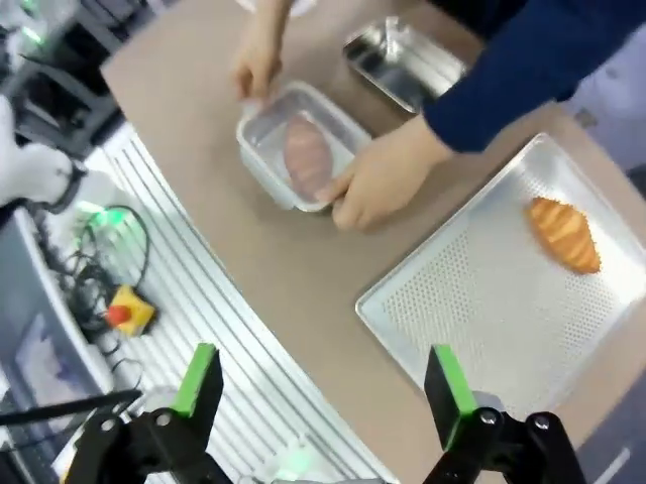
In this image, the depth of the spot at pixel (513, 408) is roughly 42.9 cm.
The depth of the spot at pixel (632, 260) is 43.3 cm.
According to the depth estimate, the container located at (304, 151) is 50.6 cm from the camera.
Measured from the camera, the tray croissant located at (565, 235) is 42.1 cm away.
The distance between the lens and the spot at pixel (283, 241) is 53.0 cm.
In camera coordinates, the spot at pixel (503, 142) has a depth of 50.5 cm.
